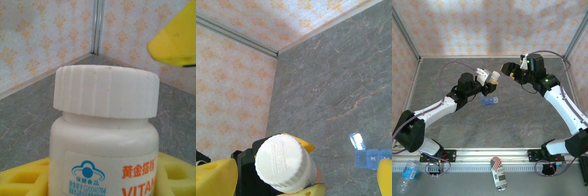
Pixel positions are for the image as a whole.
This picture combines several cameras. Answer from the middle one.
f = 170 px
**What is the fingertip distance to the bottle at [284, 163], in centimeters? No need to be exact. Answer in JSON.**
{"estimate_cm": 5}

